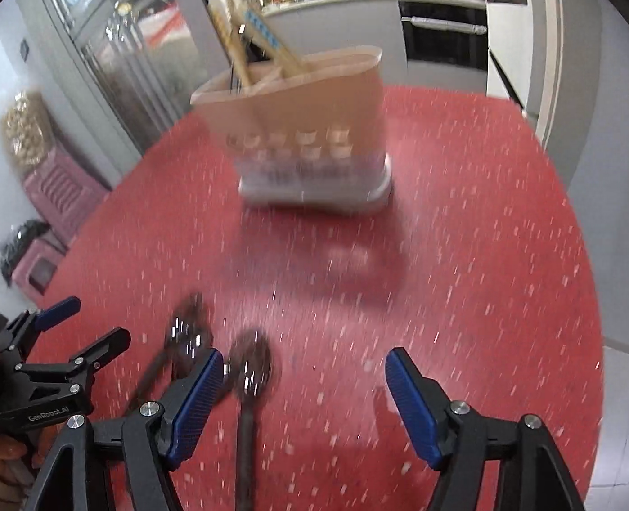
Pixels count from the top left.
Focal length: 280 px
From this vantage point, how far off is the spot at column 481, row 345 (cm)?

15.6

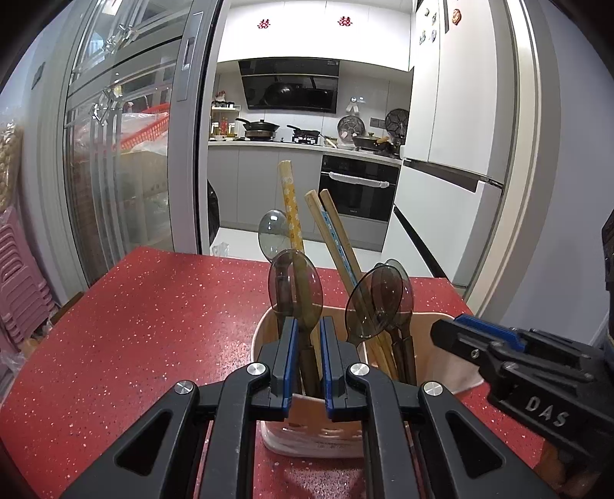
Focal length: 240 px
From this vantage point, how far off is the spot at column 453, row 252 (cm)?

54.7

